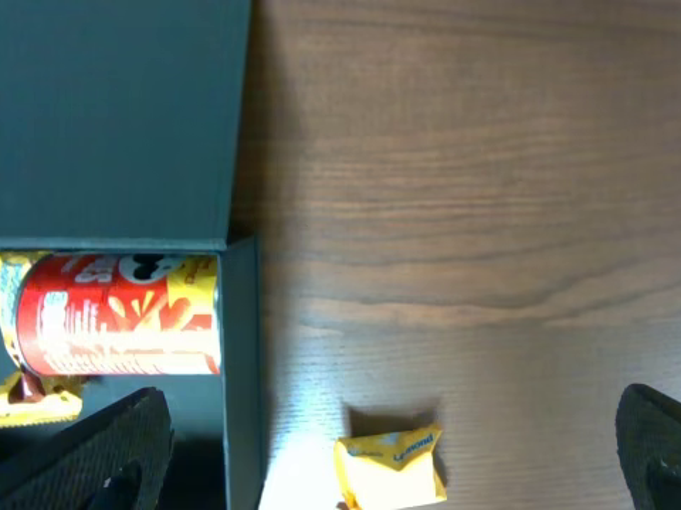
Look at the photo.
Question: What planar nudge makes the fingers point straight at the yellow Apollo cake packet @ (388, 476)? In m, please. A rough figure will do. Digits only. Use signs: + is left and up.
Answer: (0.00, -0.18)

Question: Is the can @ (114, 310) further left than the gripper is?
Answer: Yes.

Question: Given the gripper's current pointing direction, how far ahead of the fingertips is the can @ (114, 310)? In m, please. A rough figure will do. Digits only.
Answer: 0.12

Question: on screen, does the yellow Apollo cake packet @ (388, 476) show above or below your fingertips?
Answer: Below.

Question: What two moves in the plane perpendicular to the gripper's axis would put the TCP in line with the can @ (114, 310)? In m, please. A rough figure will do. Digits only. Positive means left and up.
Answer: (0.14, -0.05)

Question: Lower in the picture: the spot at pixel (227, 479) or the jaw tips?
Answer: The spot at pixel (227, 479).

